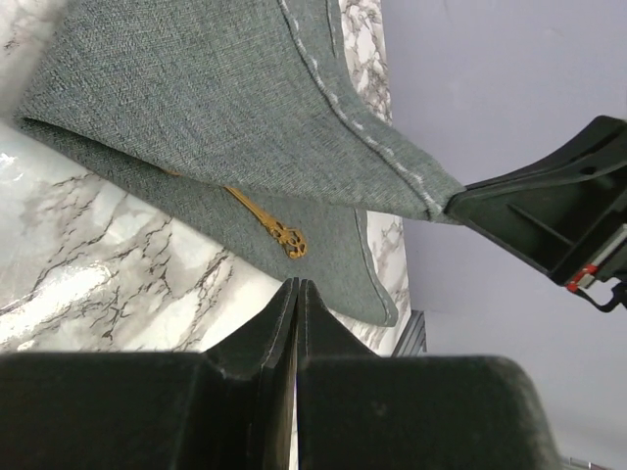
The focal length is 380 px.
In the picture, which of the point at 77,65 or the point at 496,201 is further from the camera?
the point at 496,201

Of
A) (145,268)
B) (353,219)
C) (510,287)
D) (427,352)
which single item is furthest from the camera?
(427,352)

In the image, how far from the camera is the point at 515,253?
0.238m

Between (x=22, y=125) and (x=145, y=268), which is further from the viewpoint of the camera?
(x=145, y=268)

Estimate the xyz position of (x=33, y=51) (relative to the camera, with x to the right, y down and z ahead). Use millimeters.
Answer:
(-117, -78, 157)

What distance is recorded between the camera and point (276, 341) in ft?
0.282

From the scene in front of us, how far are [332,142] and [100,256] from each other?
0.453 feet

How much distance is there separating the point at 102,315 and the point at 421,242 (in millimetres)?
531

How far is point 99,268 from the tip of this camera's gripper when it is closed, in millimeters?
106

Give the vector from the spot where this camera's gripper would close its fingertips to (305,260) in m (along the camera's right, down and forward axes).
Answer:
(-0.004, 0.000, 0.197)

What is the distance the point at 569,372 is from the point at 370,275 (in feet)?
1.377

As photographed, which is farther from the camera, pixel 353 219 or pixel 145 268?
pixel 353 219

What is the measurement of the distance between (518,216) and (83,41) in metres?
0.243

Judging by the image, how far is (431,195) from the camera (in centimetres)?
22.3

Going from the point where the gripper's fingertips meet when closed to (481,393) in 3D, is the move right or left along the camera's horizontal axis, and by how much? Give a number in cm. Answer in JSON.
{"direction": "right", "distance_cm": 2.0}

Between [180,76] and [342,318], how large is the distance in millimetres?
308

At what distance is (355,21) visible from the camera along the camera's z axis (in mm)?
426

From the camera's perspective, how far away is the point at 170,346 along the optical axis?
225 mm

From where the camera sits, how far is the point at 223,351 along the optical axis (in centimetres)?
8.0

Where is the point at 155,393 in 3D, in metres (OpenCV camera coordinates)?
(-0.013, 0.013, 0.032)

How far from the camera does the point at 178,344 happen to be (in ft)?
0.754

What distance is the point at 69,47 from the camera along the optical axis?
15.5 centimetres

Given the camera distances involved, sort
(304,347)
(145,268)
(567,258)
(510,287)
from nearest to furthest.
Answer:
(304,347) < (145,268) < (567,258) < (510,287)

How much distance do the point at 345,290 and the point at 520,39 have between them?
0.380 metres

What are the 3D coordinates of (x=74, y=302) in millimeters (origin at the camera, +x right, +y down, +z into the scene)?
(-112, 29, 176)

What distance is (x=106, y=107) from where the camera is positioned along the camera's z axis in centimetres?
16.6

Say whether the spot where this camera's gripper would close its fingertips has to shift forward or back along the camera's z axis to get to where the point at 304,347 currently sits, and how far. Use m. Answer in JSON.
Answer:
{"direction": "back", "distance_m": 0.068}
